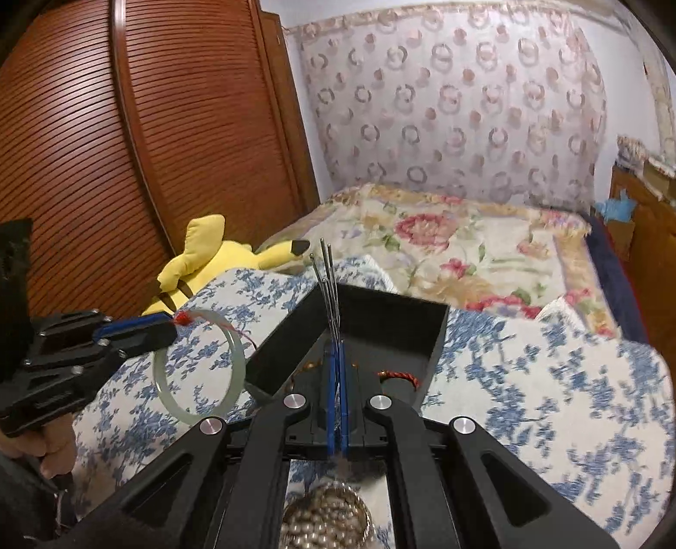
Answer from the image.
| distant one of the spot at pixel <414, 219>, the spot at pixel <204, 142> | spot at pixel <414, 219> |
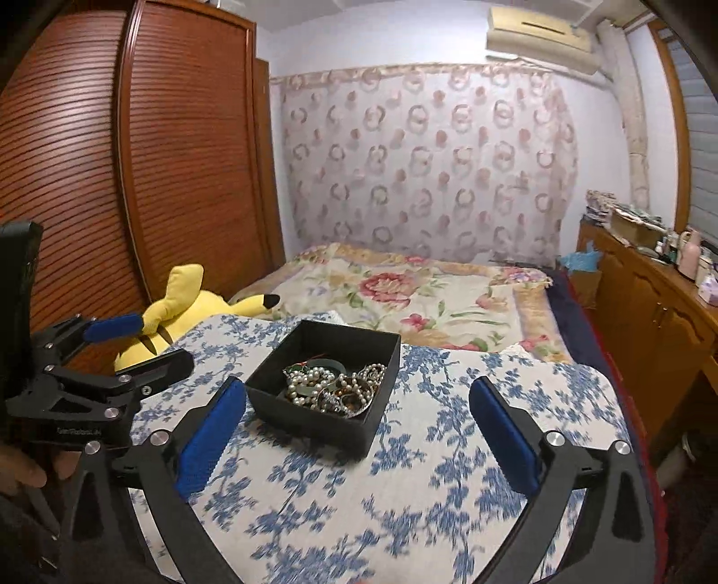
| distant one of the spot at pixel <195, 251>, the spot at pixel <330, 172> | spot at pixel <330, 172> |
